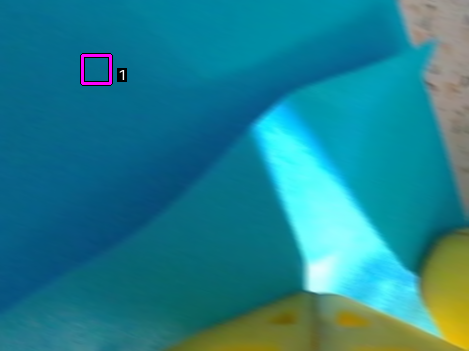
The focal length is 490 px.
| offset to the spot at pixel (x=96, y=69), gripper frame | 1 in to the left; 2 in up; 0 in back |
